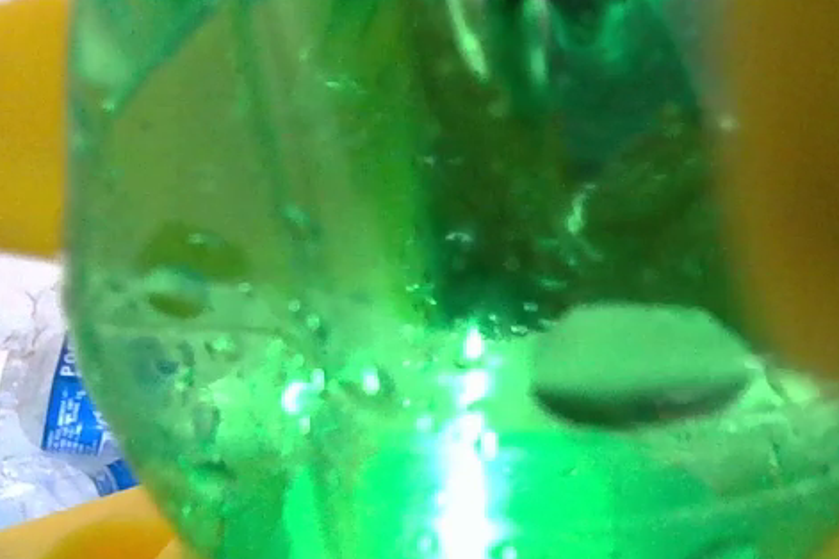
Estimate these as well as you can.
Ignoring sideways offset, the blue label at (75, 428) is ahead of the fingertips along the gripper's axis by 18.2 centimeters.
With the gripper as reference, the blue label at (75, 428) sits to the left.
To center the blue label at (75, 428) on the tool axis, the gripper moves 21.3 centimeters left and 15.8 centimeters down.
